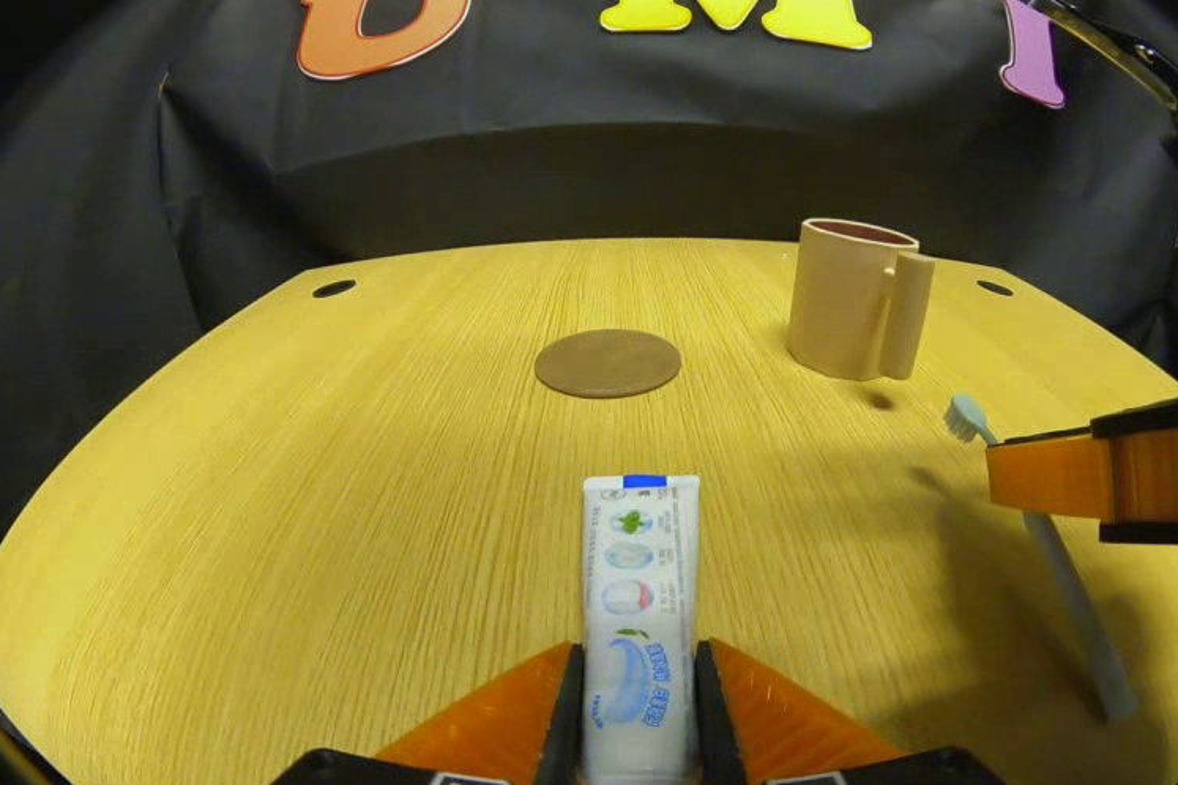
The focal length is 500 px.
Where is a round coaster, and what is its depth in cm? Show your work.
Location: (607, 361)
Edge pixels: (535, 364), (682, 364)
Size in the image = 682 - 535 = 147 px
Physical size ~ 9.1 cm
Distance from the camera = focal length * physical size / size in the image = 500 * 9.1 / 147 = 31.0 cm
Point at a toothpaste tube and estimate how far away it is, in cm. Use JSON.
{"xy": [637, 613], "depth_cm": 13.3}
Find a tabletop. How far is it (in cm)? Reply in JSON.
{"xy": [273, 533], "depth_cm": 18.5}
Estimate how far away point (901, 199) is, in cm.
54.8
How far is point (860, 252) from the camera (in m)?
0.242
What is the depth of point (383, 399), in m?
0.276
